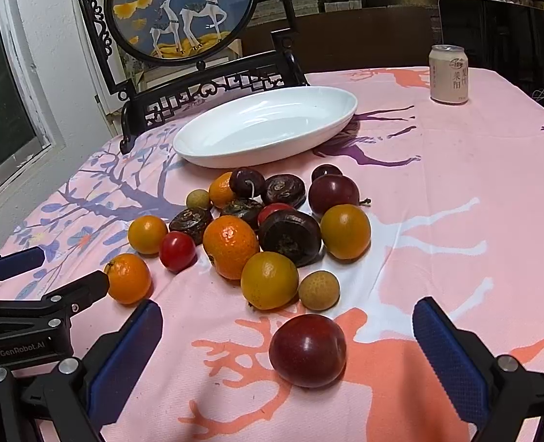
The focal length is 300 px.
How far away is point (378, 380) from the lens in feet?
0.442

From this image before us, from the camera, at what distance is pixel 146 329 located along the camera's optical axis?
100mm

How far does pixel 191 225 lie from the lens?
0.254m

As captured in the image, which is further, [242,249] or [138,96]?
[138,96]

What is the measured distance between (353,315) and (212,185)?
0.180m

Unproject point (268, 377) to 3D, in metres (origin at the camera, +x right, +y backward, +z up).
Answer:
(-0.003, -0.151, -0.087)

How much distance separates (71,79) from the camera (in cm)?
109.5

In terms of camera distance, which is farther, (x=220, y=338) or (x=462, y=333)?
(x=220, y=338)

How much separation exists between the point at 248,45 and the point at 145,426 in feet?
4.547

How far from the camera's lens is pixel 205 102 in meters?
0.598

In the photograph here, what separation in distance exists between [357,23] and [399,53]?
20.9 cm

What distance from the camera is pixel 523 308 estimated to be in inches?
5.11

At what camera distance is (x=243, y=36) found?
1163 mm

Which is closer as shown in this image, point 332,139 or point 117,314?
point 117,314

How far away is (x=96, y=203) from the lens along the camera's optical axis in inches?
15.44

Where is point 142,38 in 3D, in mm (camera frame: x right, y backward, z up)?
(-261, -471, 357)

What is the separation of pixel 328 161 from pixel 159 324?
0.256 m
